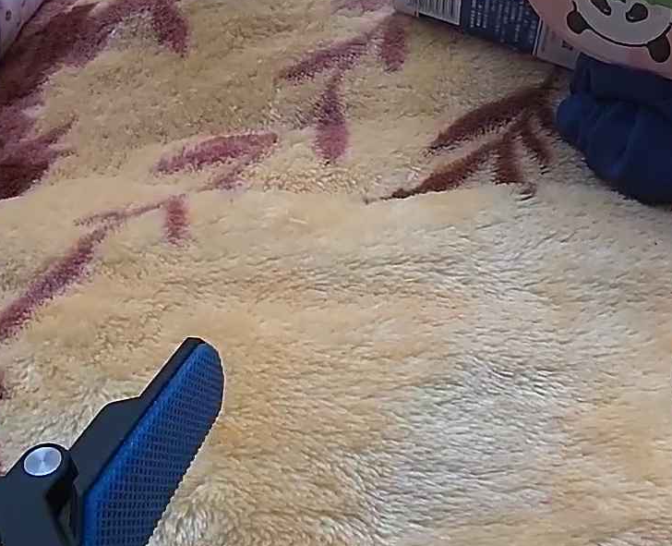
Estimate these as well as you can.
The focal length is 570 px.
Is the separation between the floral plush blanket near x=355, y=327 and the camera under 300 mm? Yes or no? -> yes
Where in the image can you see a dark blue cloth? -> x=661, y=137
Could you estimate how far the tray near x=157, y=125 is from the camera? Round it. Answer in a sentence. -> No tray in view, so I can't say.
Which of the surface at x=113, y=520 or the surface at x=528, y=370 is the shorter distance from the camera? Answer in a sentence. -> The surface at x=113, y=520 is closest.
